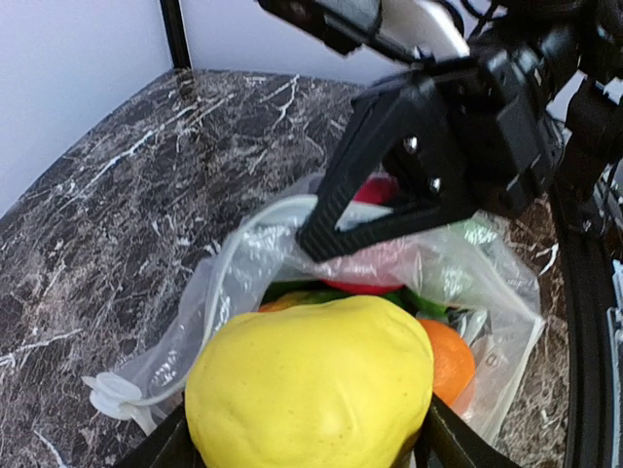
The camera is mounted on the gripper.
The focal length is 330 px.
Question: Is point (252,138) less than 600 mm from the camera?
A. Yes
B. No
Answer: A.

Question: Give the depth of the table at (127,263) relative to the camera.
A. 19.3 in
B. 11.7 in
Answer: B.

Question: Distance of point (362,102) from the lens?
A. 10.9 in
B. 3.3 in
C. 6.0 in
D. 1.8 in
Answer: C.

